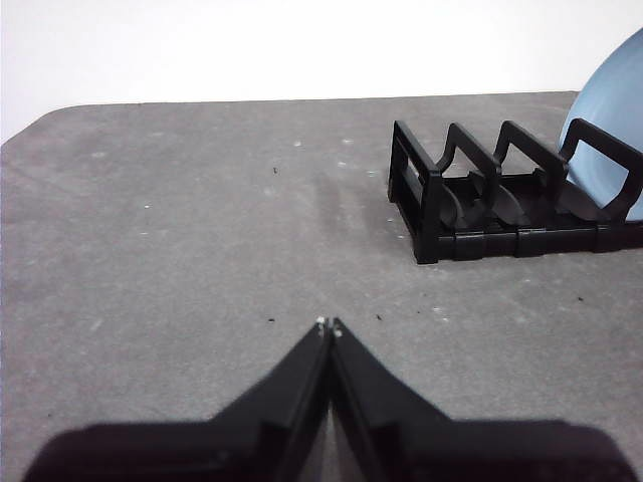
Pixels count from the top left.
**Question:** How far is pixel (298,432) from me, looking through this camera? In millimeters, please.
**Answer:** about 81 mm

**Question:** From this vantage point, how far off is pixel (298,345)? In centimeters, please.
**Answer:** about 11.0 cm

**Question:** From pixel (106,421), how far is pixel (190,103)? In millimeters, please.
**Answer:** about 595 mm

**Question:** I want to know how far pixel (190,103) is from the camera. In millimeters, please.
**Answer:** about 736 mm

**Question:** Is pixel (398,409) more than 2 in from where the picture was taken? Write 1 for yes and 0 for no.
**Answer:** 1

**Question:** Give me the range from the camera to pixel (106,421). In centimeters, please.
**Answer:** about 24.4 cm

